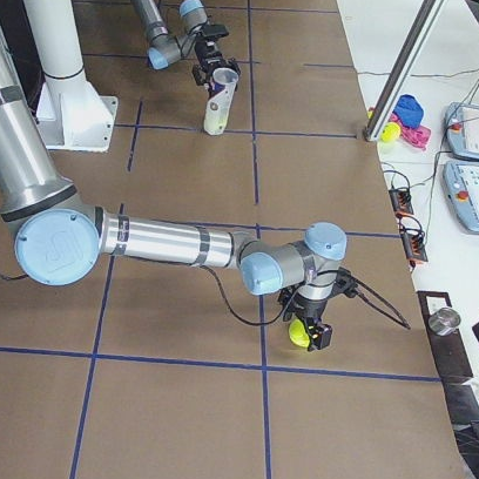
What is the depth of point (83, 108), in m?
1.373
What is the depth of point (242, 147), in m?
1.430
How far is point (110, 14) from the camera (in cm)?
189.3
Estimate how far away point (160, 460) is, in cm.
89.6
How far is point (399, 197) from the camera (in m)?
1.384
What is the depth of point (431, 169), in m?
1.512
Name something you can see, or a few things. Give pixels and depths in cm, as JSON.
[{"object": "small metal cup", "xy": [444, 321], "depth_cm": 108.8}, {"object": "tennis ball on desk", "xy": [391, 133], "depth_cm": 155.0}, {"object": "pink cloth", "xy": [419, 136], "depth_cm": 158.1}, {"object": "black orange connector strip", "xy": [413, 242], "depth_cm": 128.8}, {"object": "blue cloth", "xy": [409, 110], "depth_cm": 167.1}]
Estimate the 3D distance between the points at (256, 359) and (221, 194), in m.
0.509
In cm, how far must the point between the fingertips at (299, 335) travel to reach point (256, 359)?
11.7
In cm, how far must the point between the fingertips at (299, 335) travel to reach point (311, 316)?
12.4
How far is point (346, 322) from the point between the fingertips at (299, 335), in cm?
14.8
